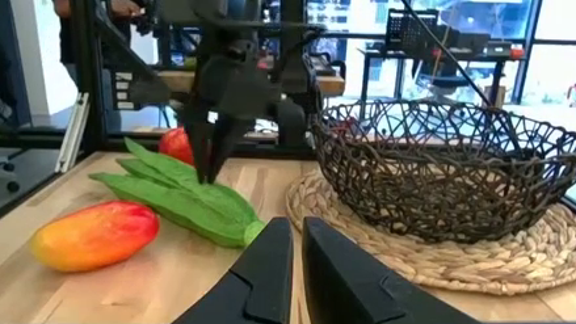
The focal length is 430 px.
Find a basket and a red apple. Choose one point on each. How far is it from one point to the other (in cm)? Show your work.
Basket: pixel (449, 172), depth ≈ 41.0 cm
Red apple: pixel (176, 148), depth ≈ 63.2 cm
Difference in the image plane ≈ 30.8 cm
Depth difference = 63.2 − 41.0 = 22.2 cm
Total distance = √(difference in the image plane² + depth difference²) = √(30.8² + 22.2²) = 38.0 cm
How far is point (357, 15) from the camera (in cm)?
394.9
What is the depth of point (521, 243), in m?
0.463
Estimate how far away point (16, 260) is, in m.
0.422
